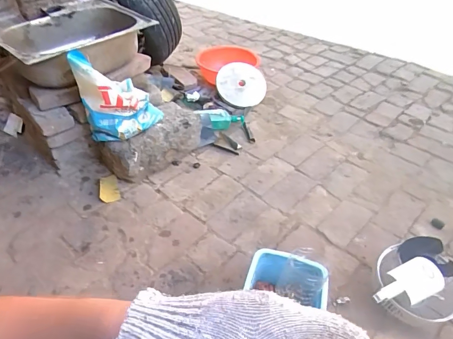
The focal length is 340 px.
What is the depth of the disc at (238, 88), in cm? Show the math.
Edge pixels: (215, 85), (267, 85)
True span ≈ 26.7 cm
Span in the image = 267 − 215 = 52 px
Depth = focal length × true span / span in the image = 340 × 26.7 / 52 = 174.6 cm
